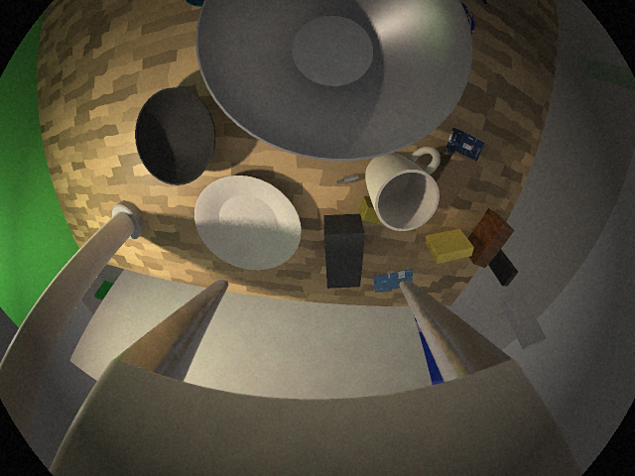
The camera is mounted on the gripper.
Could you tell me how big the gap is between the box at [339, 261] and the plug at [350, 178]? roughly 0.056 m
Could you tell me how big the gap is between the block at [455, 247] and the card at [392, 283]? roughly 0.067 m
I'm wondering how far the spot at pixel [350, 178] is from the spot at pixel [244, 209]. roughly 0.177 m
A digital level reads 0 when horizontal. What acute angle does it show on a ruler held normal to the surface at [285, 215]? roughly 64 deg
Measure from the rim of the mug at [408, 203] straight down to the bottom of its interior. roughly 0.087 m
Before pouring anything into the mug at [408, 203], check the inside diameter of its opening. roughly 0.075 m
